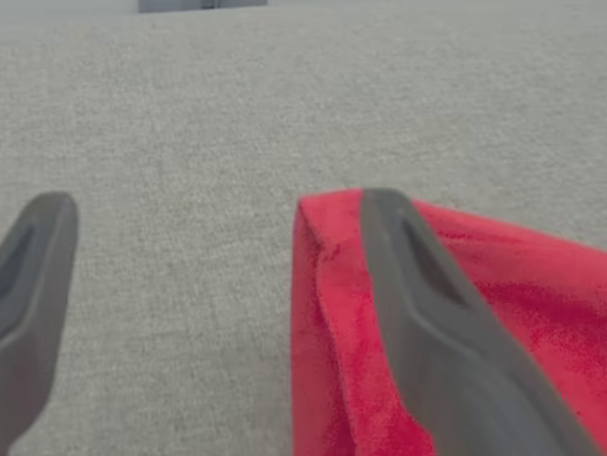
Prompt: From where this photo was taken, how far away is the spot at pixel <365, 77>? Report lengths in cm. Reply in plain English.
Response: Depth: 29.0cm.

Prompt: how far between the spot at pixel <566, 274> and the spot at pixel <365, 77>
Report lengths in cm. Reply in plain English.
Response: 17.0cm

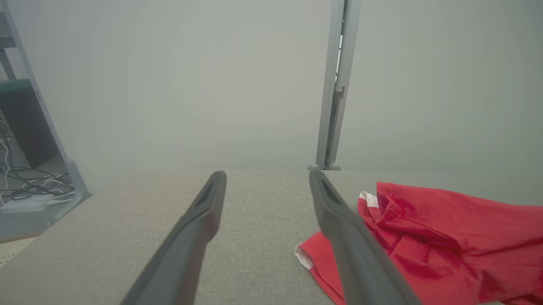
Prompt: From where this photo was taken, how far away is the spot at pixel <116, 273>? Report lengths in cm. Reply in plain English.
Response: Depth: 22.2cm.

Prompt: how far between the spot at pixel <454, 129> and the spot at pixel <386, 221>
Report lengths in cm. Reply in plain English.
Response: 65.6cm

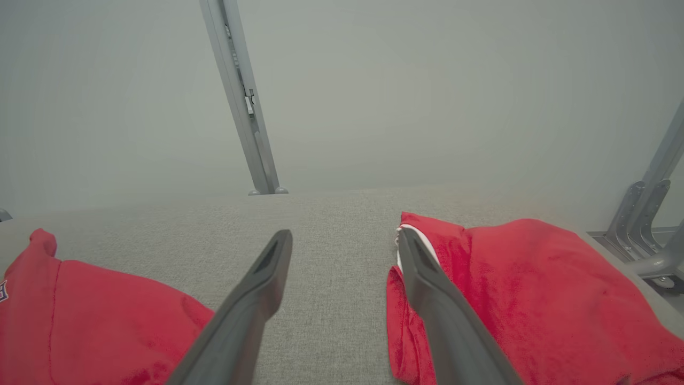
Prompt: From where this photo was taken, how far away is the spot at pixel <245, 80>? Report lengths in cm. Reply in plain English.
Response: Depth: 61.1cm.

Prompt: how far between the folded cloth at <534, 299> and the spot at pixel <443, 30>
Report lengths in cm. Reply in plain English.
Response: 55.8cm

